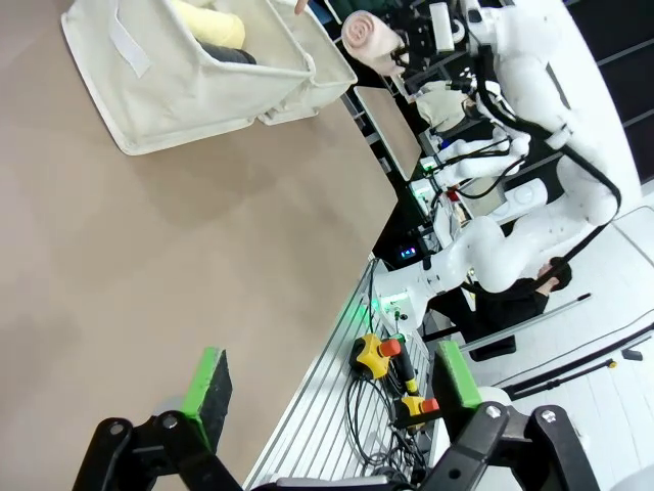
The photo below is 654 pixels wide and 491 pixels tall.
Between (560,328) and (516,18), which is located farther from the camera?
(560,328)

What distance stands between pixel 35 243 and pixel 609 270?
12.752 ft

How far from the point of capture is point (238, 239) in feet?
1.406

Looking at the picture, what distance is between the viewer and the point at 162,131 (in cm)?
33.6

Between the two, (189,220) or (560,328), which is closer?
(189,220)

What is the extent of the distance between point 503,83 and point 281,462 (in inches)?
28.70

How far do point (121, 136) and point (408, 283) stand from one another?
832 millimetres

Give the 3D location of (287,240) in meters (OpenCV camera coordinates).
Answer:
(-0.054, -0.015, 0.516)

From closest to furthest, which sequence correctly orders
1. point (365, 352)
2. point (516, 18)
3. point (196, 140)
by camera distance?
point (196, 140)
point (516, 18)
point (365, 352)

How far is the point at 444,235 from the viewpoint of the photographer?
2150 millimetres

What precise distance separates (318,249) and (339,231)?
102mm

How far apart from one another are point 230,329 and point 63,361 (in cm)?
17.8

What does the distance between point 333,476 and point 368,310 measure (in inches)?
18.32

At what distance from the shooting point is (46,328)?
204 mm

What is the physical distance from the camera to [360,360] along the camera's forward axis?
30.39 inches

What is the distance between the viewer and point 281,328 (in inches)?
16.84

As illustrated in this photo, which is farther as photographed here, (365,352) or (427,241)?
(427,241)

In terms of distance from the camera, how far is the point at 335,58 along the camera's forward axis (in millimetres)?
744

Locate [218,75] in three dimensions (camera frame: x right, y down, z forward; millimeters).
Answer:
(-96, -157, 296)

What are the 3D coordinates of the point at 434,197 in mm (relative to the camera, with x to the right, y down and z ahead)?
(617, -303, 2028)

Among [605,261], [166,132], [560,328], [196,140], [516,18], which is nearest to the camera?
[166,132]

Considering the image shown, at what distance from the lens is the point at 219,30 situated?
1.478 ft

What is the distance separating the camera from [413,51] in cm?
57.3
